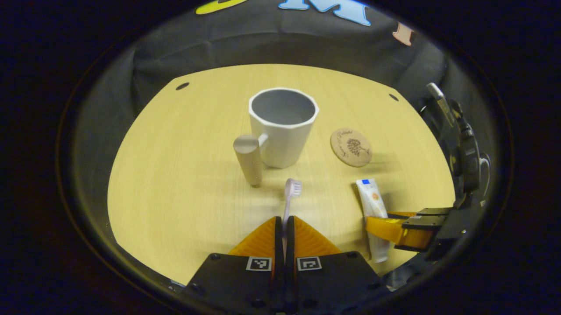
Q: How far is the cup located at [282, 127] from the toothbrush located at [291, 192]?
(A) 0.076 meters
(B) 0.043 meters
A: (A) 0.076 meters
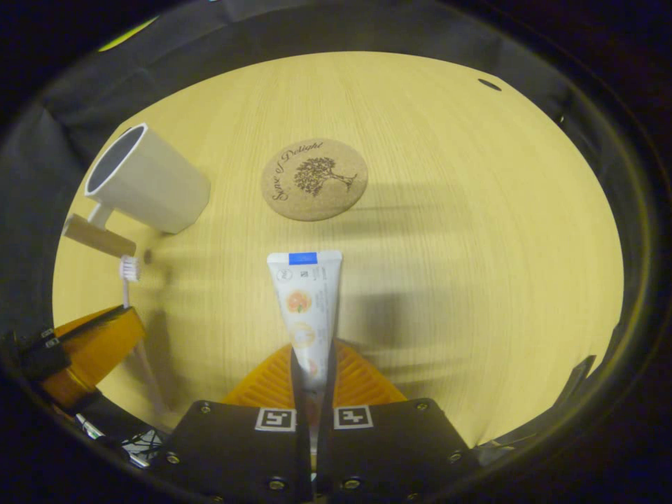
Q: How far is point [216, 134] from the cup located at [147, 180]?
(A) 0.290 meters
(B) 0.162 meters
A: (B) 0.162 meters
